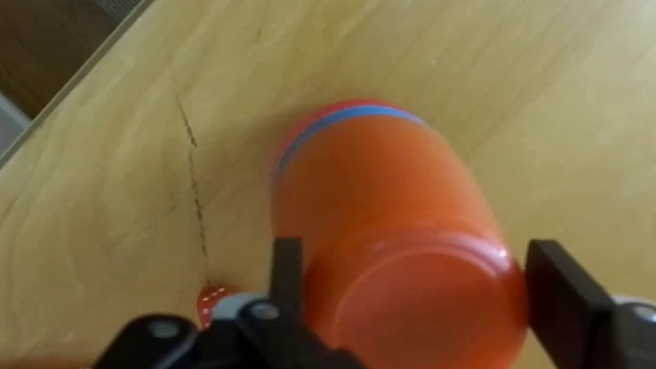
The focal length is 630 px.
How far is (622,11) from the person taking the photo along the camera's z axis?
276mm

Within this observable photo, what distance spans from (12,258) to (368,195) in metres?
0.20

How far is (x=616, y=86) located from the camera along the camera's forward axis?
0.934 ft

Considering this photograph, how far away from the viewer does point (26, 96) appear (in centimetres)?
105.4

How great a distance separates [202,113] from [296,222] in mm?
110

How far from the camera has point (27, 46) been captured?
40.55 inches

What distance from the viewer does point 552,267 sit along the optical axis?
0.15m

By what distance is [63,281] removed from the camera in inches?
11.64

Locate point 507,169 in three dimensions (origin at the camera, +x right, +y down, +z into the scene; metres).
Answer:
(0.082, -0.007, 0.292)

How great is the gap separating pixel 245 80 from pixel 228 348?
0.18 m

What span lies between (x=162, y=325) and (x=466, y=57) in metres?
0.20

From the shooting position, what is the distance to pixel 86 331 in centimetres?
30.3

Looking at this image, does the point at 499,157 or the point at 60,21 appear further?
the point at 60,21

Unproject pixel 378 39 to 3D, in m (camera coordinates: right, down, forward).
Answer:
(0.021, -0.062, 0.273)

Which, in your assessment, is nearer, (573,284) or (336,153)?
(573,284)

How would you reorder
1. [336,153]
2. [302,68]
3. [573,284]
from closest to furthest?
[573,284] → [336,153] → [302,68]

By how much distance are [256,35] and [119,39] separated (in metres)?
0.06

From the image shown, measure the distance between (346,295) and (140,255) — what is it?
169 millimetres

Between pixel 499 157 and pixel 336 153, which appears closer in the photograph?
pixel 336 153

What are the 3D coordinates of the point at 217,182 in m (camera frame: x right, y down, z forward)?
(-0.051, -0.001, 0.286)

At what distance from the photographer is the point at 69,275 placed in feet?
0.97

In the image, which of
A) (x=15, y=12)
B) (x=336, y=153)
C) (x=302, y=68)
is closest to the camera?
(x=336, y=153)

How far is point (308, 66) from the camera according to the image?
27.5 cm
